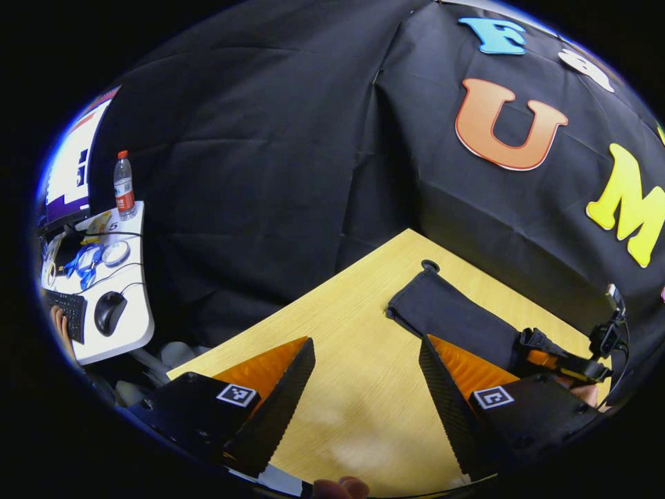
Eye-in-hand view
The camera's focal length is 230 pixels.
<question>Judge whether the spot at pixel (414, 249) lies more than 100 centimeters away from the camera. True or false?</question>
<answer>False</answer>
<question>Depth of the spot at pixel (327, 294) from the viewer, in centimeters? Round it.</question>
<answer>40 centimeters</answer>
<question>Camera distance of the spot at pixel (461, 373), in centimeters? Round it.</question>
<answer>8 centimeters</answer>
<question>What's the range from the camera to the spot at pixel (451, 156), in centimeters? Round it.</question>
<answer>52 centimeters</answer>
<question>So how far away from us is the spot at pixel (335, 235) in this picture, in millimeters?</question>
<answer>846 millimeters</answer>
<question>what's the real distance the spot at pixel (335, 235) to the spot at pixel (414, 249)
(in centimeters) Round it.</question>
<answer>33 centimeters</answer>
